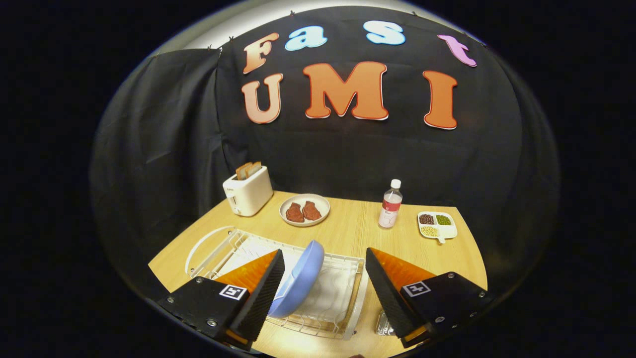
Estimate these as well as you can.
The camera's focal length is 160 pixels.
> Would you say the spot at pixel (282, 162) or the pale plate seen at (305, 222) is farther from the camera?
The spot at pixel (282, 162) is further.
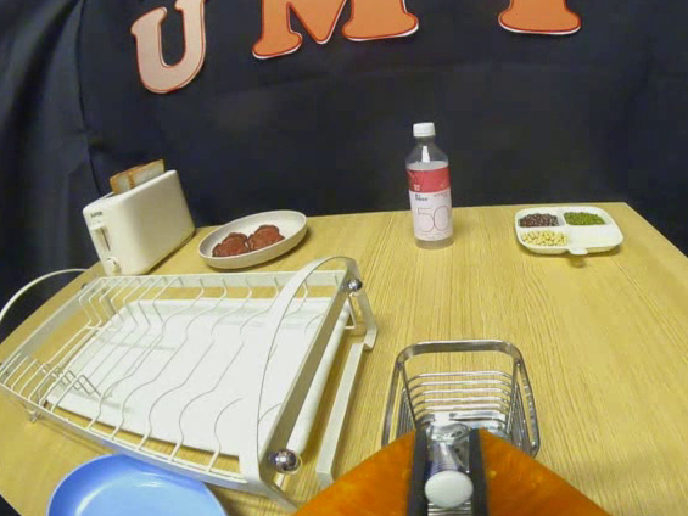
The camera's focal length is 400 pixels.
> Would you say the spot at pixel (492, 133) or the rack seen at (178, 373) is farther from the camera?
The spot at pixel (492, 133) is further.
